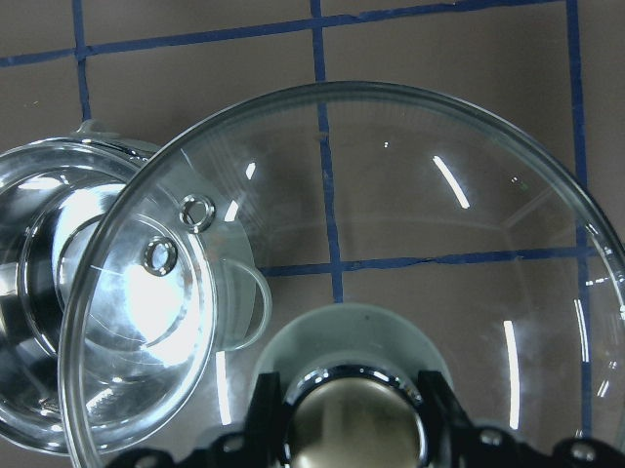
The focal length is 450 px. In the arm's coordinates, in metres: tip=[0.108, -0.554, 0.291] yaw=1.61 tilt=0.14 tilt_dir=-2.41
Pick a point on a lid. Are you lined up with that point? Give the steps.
Lid: pixel (395, 200)
Going straight down, the gripper lands at: (347, 397)
Error right in the picture ≈ 0.041 m
Error up in the picture ≈ 0.087 m
Picture right, in the arm's axes = (cos(yaw), sin(yaw)) = (cos(1.61), sin(1.61)) = (-0.039, 0.999)
Picture up, in the arm's axes = (-sin(yaw), cos(yaw)) = (-0.999, -0.039)
Move = error right × picture right + error up × picture up = 0.041 × (-0.039, 0.999) + 0.087 × (-0.999, -0.039) = (-0.089, 0.038) m
New position = tip + move = (0.108, -0.554) + (-0.089, 0.038) = (0.019, -0.516) m
Distance to move = √((-0.089)² + 0.038²) = 0.097 m
Lined up (within 0.02 m)? 0.097 ≥ 0.02, so no
